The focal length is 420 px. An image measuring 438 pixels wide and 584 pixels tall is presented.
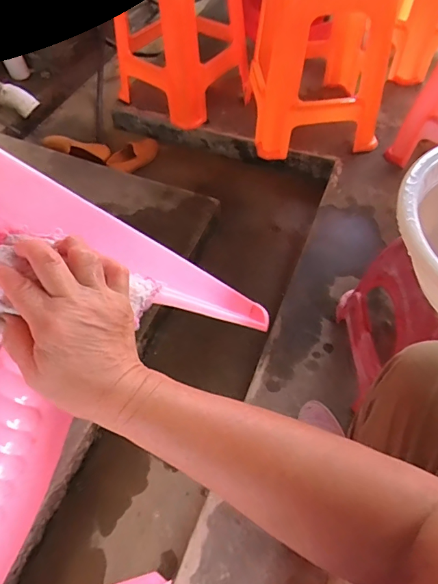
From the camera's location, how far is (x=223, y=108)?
1.571m

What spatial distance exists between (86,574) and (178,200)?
0.955 m

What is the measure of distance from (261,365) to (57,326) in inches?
27.80

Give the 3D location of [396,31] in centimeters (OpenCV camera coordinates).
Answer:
(79.5, -117.1, 186.8)

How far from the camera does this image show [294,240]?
134.8cm

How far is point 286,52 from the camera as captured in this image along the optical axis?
1212mm

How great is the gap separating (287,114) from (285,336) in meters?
0.743

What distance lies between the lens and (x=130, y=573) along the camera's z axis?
2.705 ft

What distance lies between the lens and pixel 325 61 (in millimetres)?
1674

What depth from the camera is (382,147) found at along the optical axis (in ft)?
4.856

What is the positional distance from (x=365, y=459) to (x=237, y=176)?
1253 mm

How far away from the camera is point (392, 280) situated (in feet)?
2.488

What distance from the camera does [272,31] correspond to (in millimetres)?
1243

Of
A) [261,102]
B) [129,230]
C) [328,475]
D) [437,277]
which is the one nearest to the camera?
[328,475]

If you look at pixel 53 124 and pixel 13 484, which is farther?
pixel 53 124

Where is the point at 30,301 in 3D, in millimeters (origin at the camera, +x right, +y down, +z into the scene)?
(-141, 7, 306)

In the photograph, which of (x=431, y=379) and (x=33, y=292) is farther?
(x=431, y=379)

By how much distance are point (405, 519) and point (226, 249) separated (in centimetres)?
106.5

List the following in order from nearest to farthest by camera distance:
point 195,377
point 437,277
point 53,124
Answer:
point 437,277 → point 195,377 → point 53,124

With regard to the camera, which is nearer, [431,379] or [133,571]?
[431,379]

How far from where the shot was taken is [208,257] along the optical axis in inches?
48.19

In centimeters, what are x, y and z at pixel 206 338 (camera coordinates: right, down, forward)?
(-3.4, 12.2, 108.3)

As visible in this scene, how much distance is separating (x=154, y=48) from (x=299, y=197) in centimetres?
119.4
